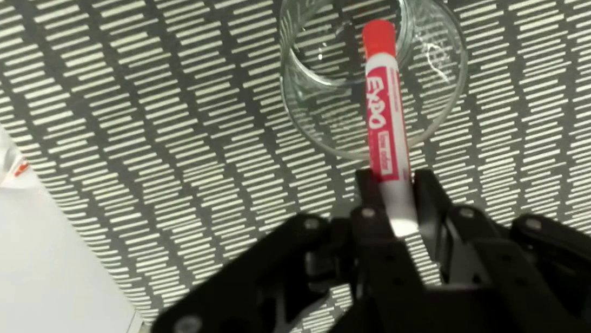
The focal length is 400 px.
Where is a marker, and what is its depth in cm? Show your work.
Location: (389, 150)
Edge pixels: (367, 130), (404, 126)
Size in the image = √((404 - 367)² + (130 - 126)²) = 37 px
Actual size ≈ 1.7 cm
Depth = focal length × actual size / size in the image = 400 × 1.7 / 37 = 18.4 cm
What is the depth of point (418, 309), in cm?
7.8
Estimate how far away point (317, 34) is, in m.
0.242
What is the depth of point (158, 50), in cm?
23.8
